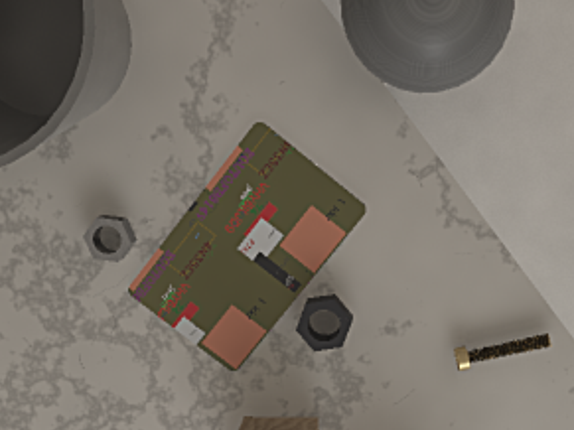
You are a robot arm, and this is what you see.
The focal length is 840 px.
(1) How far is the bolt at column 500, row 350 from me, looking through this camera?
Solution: It's 0.318 m away.
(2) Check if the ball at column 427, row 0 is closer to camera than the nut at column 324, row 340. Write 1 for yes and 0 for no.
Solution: 1
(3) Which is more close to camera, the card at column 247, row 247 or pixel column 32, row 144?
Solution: The closer one is pixel column 32, row 144.
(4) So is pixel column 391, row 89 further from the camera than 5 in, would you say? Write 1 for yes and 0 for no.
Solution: 1
